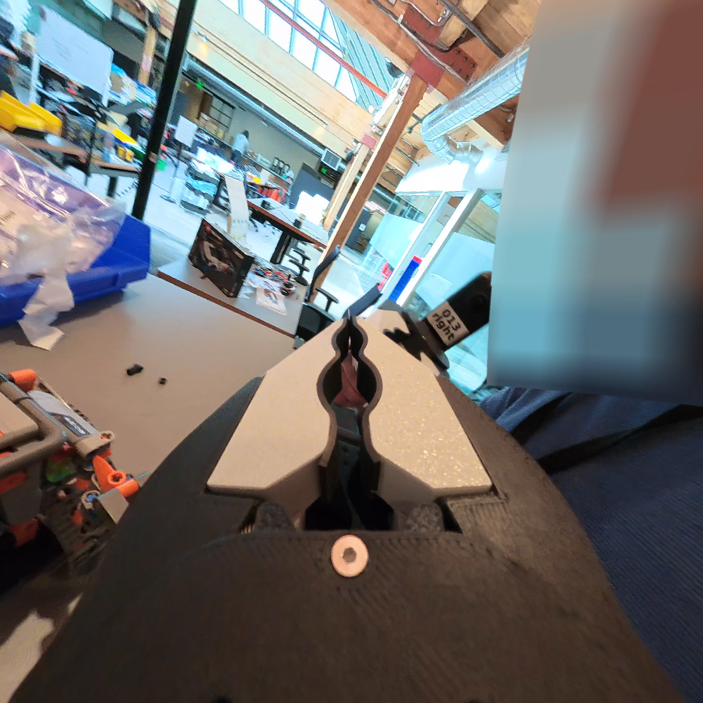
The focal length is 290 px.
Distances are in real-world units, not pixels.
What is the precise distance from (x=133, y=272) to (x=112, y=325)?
0.289 feet

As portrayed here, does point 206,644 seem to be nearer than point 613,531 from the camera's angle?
Yes

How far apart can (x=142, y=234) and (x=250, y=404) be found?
1.552ft

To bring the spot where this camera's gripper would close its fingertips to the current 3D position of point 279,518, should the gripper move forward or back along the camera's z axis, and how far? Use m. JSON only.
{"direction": "back", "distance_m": 0.094}

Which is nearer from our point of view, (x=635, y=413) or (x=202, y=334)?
(x=635, y=413)

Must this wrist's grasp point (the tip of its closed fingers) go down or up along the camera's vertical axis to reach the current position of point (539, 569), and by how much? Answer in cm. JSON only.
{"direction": "down", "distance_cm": 5.3}

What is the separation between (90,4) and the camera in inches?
189.81

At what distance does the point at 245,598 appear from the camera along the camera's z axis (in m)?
0.045

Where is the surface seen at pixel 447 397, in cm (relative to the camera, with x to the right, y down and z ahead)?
(2.8, 1.4, 8.7)

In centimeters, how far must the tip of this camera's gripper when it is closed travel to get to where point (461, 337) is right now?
18.6

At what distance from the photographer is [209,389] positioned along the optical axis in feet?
1.211

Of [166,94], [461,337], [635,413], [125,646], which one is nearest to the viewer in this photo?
[125,646]

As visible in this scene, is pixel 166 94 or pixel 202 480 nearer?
pixel 202 480

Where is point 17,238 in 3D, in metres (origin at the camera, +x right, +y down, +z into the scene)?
(-0.288, -0.098, 0.254)

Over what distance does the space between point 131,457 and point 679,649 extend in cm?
36.9

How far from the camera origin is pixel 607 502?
0.646 feet

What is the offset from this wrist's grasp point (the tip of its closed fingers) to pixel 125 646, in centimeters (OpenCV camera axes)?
(-3.1, 5.6, -11.2)

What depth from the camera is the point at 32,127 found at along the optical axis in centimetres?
178.1

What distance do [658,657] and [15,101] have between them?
3.459m

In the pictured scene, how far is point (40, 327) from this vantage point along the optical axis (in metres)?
0.296

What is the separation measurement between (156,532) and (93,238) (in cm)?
40.3

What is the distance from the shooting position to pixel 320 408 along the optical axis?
0.273ft

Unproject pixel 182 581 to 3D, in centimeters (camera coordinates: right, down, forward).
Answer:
(-2.6, 3.6, 4.6)

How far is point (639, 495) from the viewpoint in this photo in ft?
0.611

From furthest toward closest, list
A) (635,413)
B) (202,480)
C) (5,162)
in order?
(5,162) → (635,413) → (202,480)

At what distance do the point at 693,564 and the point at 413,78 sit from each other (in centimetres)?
436.5

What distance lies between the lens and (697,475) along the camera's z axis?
0.173 m
